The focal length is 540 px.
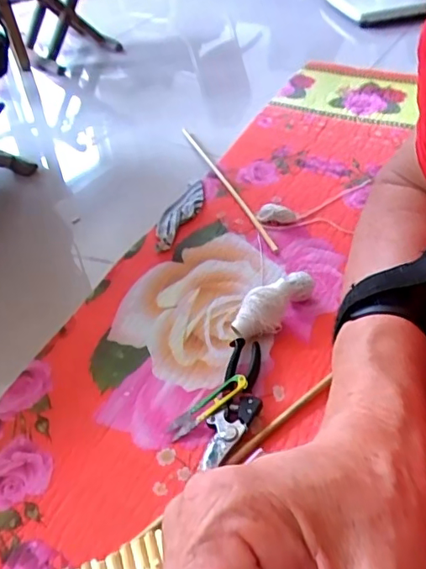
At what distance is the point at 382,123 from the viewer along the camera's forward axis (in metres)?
1.279

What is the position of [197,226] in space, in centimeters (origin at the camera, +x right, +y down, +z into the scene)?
(-2.8, -10.7, 98.7)

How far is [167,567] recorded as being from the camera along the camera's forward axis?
149 millimetres

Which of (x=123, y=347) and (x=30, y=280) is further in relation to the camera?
(x=30, y=280)

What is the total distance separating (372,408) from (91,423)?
0.558 metres

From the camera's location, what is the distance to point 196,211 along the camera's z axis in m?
1.037

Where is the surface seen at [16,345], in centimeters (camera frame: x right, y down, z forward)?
(-49.9, 15.3, 136.0)

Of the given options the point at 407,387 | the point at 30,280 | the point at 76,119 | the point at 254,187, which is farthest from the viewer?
the point at 76,119

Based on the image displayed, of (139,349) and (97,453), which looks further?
(139,349)

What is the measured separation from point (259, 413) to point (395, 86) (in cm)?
111.0

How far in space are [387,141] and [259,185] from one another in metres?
0.331

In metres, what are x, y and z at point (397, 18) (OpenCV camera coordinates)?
(0.681, -0.978, 1.969)

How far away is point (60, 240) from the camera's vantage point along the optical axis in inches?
53.82

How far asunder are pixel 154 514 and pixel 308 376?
0.268 meters

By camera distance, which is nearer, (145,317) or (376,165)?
(145,317)

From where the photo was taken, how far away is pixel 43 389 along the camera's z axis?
0.751 metres

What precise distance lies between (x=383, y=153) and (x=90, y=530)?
940 mm

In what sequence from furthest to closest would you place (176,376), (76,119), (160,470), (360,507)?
(76,119)
(176,376)
(160,470)
(360,507)

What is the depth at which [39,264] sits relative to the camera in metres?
1.349

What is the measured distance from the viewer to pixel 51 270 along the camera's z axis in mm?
1384

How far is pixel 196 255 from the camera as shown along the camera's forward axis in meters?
0.941

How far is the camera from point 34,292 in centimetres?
135.6

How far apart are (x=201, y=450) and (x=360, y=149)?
2.612 ft
